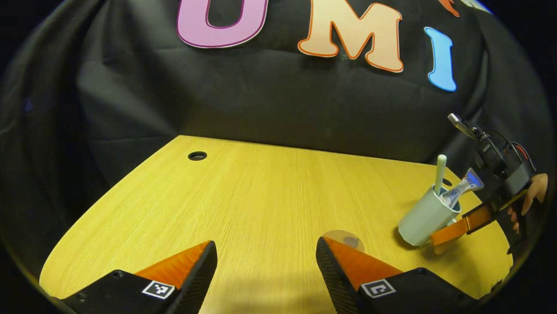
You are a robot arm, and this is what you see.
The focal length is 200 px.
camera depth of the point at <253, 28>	16.4 in
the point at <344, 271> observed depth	3.6 in
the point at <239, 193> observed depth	15.2 in
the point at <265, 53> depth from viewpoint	18.2 in
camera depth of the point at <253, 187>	16.3 in
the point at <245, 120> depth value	22.7 in
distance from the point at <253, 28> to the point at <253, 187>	18.6 in
